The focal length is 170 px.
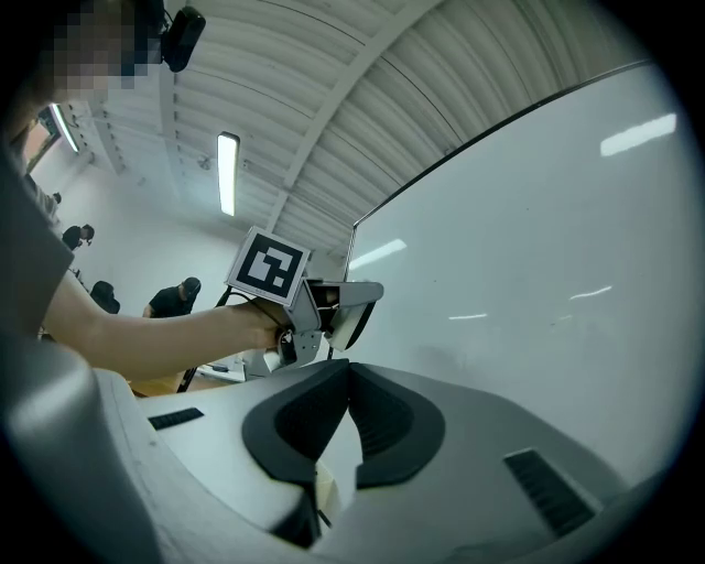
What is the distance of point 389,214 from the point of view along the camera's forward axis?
0.411 metres

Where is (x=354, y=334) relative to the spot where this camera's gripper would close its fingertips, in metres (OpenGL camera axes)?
(0.011, -0.021, -0.120)

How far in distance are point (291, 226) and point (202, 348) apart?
258.8 cm

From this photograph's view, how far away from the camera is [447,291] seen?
22.0 cm

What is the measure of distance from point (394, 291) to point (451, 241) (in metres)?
0.132

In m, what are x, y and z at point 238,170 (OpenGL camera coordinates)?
(-1.316, 1.300, -1.506)

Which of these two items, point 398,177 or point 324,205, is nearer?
point 398,177

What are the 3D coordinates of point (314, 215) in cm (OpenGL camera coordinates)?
(-50.2, 90.0, -214.2)

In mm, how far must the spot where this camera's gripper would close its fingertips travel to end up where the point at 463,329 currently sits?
167

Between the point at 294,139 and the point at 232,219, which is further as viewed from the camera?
the point at 232,219

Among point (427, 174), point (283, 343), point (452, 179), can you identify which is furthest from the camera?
point (427, 174)

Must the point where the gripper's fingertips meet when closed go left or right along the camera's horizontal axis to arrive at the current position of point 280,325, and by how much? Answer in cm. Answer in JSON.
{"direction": "left", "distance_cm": 7.3}

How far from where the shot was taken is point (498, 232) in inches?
6.98

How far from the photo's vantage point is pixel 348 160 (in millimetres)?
1370

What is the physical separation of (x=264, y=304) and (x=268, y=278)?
40mm

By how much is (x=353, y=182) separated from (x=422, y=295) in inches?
67.35

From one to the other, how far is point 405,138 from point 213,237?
2840 millimetres

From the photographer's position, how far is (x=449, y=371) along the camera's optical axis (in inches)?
6.97

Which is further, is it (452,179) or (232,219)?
(232,219)

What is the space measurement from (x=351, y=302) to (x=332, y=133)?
1.611 meters

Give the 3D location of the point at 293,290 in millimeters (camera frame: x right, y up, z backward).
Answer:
(-57, -8, -159)

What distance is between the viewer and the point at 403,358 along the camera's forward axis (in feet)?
0.792

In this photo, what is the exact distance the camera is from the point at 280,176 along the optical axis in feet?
5.215

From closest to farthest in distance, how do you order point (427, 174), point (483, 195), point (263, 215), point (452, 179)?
point (483, 195) → point (452, 179) → point (427, 174) → point (263, 215)

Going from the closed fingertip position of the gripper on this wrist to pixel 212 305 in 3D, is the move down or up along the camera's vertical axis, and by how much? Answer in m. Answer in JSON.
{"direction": "down", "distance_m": 0.288}

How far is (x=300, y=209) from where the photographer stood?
2081mm

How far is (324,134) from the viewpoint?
116.1 centimetres
